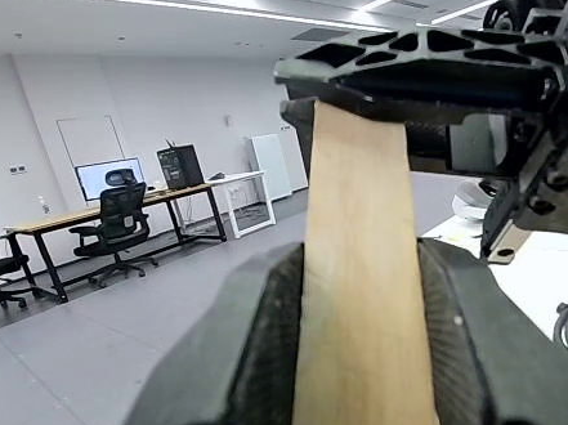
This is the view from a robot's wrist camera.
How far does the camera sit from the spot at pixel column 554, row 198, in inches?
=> It's 4.5 in away.
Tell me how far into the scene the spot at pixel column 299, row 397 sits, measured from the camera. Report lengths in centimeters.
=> The depth is 7.5 cm.
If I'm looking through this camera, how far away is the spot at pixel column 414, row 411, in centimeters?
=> Its depth is about 7.1 cm.
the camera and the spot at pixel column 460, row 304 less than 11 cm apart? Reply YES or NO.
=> YES.
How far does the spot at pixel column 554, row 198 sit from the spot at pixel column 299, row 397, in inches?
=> Looks like 4.0 in.
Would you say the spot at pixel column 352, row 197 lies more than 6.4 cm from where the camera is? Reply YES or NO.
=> YES.
